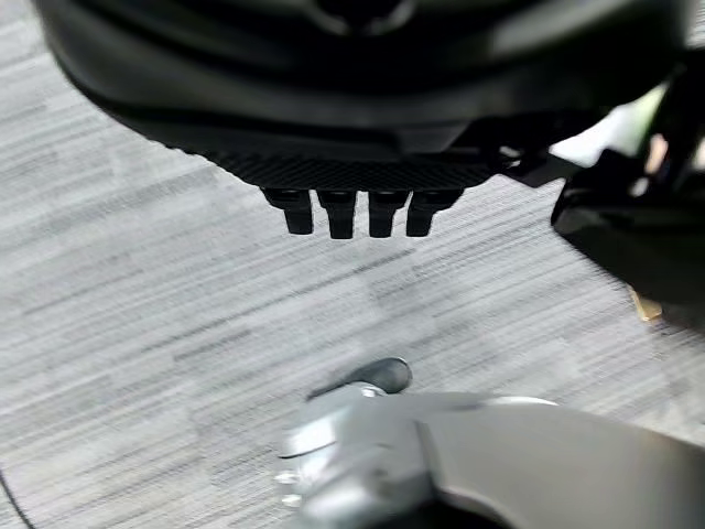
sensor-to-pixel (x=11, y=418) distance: 54 cm.
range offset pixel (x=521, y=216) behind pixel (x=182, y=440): 10 cm.
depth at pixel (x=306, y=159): 6 cm.
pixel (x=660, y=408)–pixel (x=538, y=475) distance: 66 cm.
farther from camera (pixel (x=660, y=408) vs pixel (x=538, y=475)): Pixel (x=660, y=408).
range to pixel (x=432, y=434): 20 cm.
